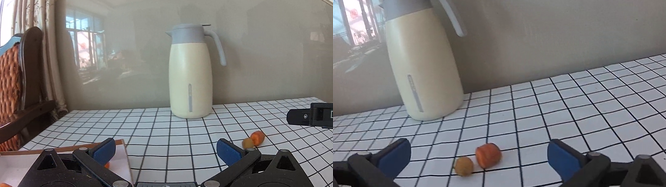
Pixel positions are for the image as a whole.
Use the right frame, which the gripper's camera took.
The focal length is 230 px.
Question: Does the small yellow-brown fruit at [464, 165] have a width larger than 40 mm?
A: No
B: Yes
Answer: A

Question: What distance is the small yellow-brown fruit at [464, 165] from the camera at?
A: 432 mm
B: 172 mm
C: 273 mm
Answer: C

